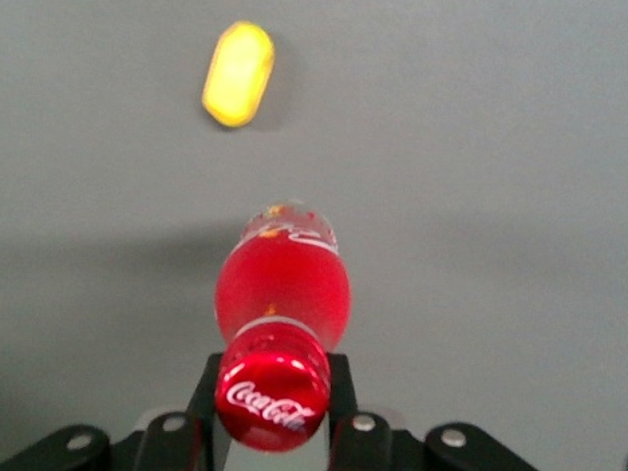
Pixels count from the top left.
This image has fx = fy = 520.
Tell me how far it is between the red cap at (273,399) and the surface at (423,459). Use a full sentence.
Going straight from the red cap at (273,399) to the surface at (423,459) covers 3.6 cm.
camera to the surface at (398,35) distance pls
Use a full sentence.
In camera coordinates, the surface at (398,35) has a depth of 43.1 cm.
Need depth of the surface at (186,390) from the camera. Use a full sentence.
The distance from the camera to the surface at (186,390) is 52.3 cm.
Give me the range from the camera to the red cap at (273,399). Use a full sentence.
The red cap at (273,399) appears at a camera distance of 12.2 cm.
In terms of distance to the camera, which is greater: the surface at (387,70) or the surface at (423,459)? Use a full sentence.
Between the surface at (387,70) and the surface at (423,459), the more distant from the lens is the surface at (387,70).
